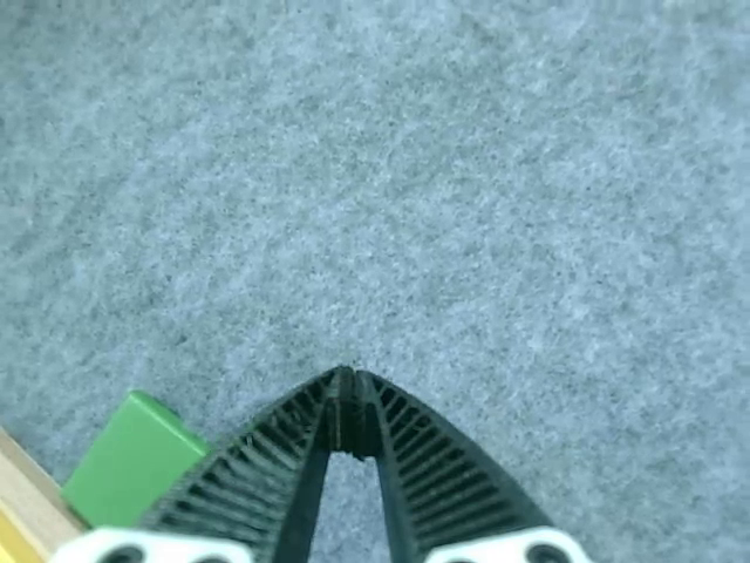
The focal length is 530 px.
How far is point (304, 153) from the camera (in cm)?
17.3
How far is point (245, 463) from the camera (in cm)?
9.2
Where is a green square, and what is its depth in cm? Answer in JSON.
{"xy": [131, 458], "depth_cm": 14.9}
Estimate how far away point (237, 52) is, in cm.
19.0
